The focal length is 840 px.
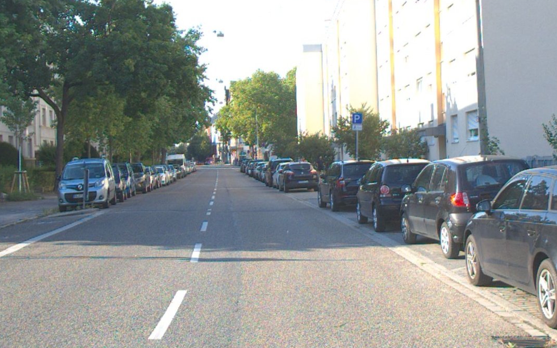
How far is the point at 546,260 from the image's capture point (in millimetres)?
8135

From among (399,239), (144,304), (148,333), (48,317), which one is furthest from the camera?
(399,239)

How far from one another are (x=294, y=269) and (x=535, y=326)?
513 centimetres

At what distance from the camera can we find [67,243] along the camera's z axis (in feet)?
56.6

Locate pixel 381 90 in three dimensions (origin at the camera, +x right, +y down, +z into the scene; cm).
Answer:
(893, -695, 7302)

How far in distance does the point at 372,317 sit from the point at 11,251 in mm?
9374

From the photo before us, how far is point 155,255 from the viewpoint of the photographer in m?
15.0

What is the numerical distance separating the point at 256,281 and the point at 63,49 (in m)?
36.8

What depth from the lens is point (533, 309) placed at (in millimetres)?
8897

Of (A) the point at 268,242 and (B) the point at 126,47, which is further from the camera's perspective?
(B) the point at 126,47

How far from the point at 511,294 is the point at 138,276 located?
5293 mm

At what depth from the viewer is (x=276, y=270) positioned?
1272 cm

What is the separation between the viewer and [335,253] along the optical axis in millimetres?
14951

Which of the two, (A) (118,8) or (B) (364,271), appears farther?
(A) (118,8)

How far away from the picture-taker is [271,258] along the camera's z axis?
14383 millimetres

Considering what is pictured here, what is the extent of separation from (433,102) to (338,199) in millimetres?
26183

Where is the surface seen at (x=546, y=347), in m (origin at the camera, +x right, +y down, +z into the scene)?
(2.34, 1.45, 7.34)

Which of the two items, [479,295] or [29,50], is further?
[29,50]

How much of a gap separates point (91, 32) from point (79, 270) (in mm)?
35129

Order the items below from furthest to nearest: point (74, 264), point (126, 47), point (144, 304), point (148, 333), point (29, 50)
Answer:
point (126, 47) → point (29, 50) → point (74, 264) → point (144, 304) → point (148, 333)

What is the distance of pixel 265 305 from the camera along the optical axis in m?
9.52

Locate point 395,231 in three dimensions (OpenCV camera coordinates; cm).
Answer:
(263, 123, 1887)

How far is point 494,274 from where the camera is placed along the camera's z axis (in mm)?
9678
